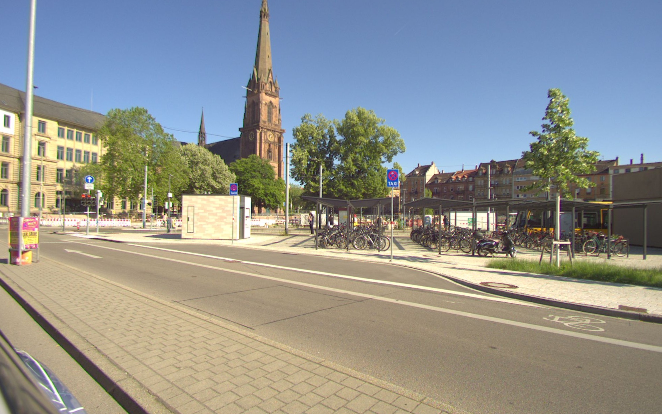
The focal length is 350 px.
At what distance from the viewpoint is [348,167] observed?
5739cm

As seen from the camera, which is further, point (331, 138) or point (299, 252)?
point (331, 138)

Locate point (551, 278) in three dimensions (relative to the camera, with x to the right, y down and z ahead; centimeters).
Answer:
(602, 189, 965)

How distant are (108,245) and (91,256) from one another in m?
6.81

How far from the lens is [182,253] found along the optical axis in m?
14.8

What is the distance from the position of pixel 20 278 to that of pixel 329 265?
771 centimetres

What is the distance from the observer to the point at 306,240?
23.1 meters

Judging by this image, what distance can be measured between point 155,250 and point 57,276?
8851mm

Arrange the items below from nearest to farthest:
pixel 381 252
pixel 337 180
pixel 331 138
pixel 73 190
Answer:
pixel 381 252 < pixel 337 180 < pixel 331 138 < pixel 73 190

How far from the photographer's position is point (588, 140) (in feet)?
35.7

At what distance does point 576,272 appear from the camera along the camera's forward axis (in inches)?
405

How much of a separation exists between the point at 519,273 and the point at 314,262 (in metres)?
6.32

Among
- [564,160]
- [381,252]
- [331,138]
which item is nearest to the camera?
[564,160]

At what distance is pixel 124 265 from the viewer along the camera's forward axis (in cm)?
1036

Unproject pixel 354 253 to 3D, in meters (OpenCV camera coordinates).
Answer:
(1.05, 2.05, 15.70)

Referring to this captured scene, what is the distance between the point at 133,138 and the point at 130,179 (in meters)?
9.68

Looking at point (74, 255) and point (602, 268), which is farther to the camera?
point (74, 255)

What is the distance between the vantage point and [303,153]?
62240 millimetres

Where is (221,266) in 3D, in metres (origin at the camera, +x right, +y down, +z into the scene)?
(-3.51, 1.86, 11.15)

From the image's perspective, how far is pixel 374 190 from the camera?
58167mm

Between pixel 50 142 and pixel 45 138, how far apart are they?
1090 millimetres

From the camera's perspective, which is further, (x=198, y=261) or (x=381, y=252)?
(x=381, y=252)

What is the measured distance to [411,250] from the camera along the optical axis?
17.9 meters
